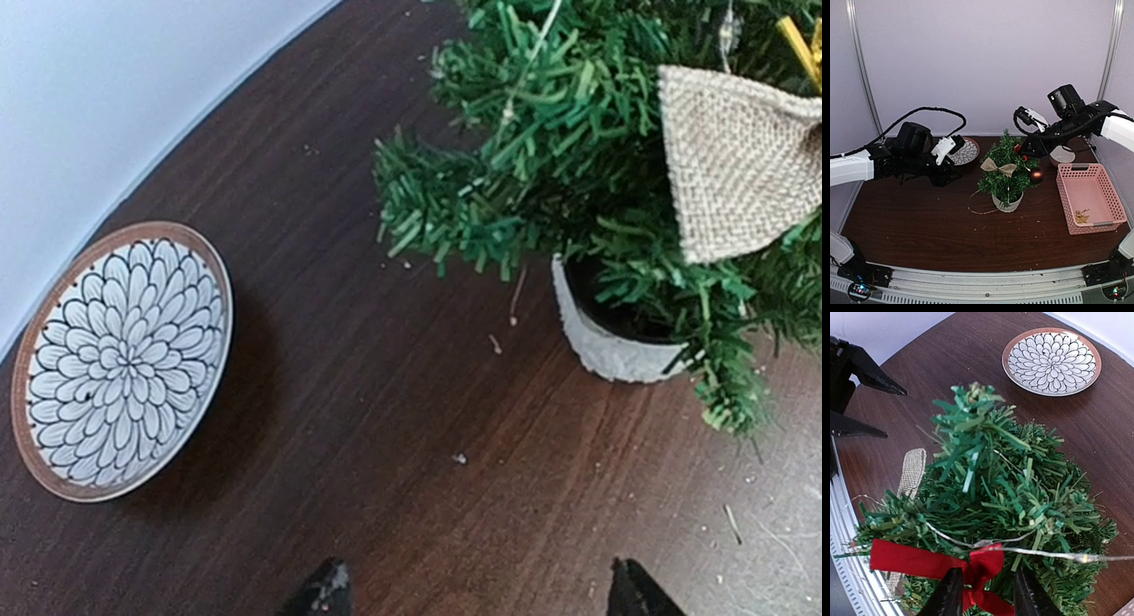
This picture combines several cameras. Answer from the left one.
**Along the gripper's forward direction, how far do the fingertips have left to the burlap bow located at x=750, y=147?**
0.041 meters ahead.

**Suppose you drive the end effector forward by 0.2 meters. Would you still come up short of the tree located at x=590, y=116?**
Nope

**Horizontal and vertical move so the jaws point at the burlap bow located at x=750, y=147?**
Go 0.055 meters to the right and 0.076 meters up.

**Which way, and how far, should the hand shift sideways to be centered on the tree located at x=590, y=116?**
Looks like 0.025 meters to the right.

